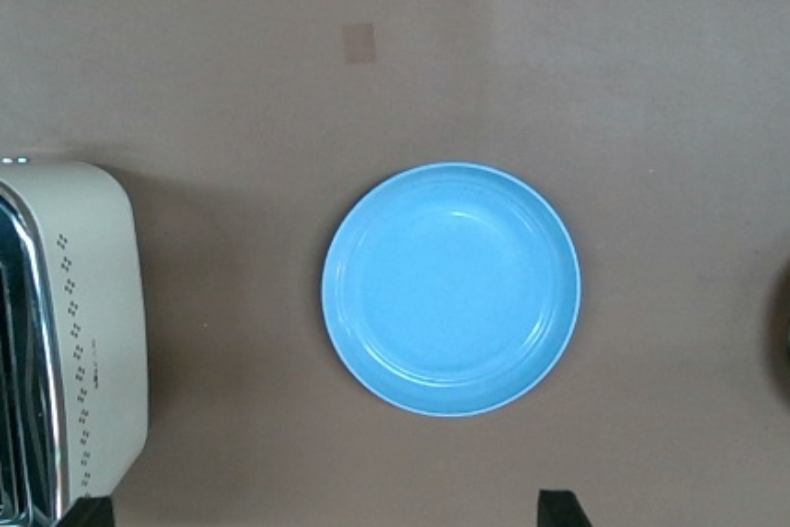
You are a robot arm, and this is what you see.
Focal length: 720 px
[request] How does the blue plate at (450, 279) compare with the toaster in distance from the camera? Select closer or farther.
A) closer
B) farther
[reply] B) farther
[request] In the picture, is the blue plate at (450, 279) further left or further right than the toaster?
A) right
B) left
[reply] A) right
